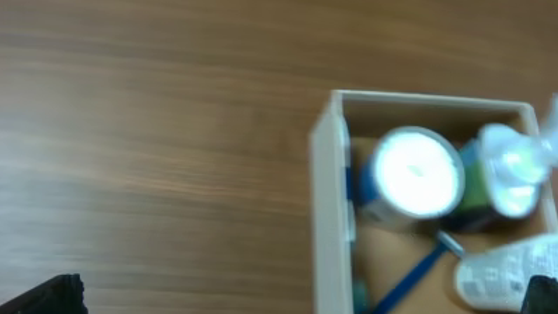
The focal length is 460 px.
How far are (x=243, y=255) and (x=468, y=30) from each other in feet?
1.262

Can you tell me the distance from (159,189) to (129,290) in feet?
0.300

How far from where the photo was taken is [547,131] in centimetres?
31.8

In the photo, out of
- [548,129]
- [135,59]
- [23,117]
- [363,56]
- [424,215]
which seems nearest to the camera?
[548,129]

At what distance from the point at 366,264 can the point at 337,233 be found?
0.101 meters

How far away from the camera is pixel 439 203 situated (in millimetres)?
379

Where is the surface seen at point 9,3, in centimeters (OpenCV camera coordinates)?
(-27.7, -15.8, 47.6)

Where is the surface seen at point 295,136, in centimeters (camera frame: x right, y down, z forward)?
(1.7, -2.1, 47.0)

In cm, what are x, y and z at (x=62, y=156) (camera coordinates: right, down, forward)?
(-20.0, -0.1, 43.4)

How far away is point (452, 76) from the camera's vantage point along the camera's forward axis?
520mm

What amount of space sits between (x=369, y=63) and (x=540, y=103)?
0.708ft

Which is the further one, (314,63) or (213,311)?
(314,63)

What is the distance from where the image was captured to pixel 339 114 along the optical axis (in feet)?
1.217

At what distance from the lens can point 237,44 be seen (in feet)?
1.626

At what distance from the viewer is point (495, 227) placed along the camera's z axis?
0.432 m

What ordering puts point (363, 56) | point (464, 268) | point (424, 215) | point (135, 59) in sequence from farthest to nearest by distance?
point (363, 56), point (135, 59), point (464, 268), point (424, 215)

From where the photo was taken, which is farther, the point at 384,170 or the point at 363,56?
the point at 363,56

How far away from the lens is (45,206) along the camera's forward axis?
0.418 meters

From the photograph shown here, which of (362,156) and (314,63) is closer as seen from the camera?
(362,156)

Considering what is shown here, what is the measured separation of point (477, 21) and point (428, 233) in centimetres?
28.5

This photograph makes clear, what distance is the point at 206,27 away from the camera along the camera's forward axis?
0.498 metres

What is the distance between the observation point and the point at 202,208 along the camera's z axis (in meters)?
0.435

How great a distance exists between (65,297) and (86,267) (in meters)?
0.344
